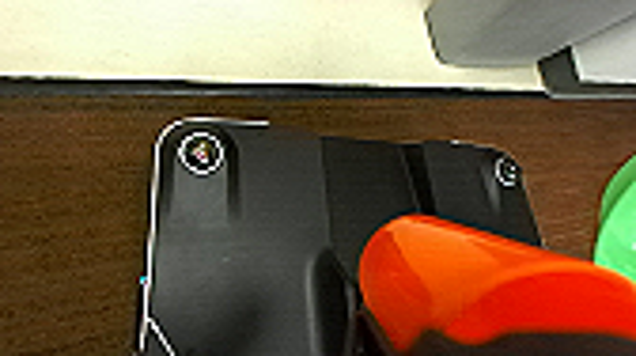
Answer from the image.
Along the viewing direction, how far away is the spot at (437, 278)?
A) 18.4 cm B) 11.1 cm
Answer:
B
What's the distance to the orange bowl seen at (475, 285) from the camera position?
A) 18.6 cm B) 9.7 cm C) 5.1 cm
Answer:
B
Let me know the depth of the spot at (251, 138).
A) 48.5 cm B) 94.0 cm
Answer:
A
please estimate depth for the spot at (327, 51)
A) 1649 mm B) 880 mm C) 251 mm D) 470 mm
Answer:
B
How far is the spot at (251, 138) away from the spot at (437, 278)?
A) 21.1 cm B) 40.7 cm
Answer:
B
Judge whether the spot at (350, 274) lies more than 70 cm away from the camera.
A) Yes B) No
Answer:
B
